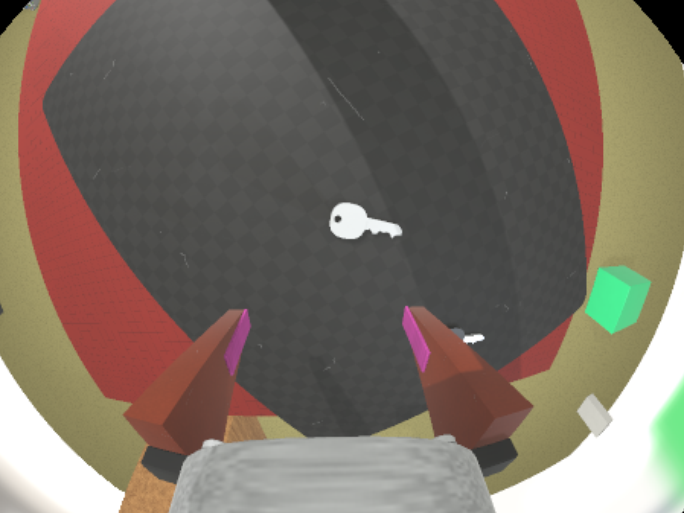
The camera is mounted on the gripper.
1. Estimate the sideways and vertical offset of the key seen at (358, 223) from the gripper's line of sight. Give it in centimeters.
right by 1.8 cm, then up by 2.6 cm
2. My fingers need to get to the point at (482, 41). Left or right, up or down, forward or back, by how much each? Give it in centimeters.
right by 9.3 cm, then up by 14.8 cm, then forward by 5.6 cm
3. The point at (599, 174) sits on which side of the fingers, left or right?
right
4. How far must the arm move sideways so the gripper is aligned with the point at (319, 300)? Give it in centimeters.
left by 0.4 cm
5. Does the hand have to go higher or lower in its camera image to point at the point at (599, 174)?
up
